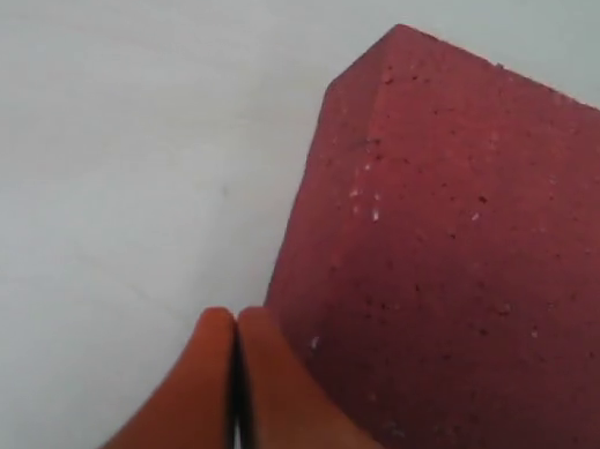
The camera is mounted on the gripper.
Prompt: To get my fingers lined up with the loose brick near (451, 284), which way and how far do I move sideways, in m?
Response: Best guess: 0.051 metres to the right.

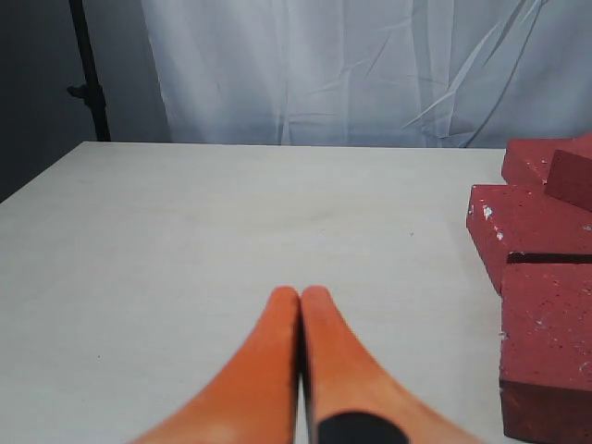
Prompt: To get my fingers lined up with the bricks near (527, 231), which way and how far do I move sideways, in m?
Response: Best guess: 0.197 metres to the right.

